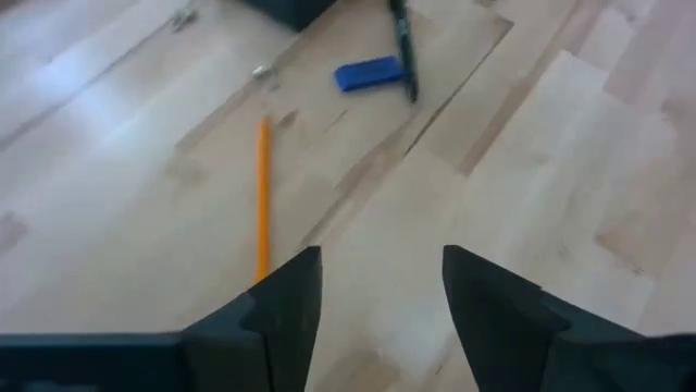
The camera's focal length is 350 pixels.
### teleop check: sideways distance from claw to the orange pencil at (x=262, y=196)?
6.7 cm left

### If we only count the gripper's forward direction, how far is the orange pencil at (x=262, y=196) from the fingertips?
11.4 cm

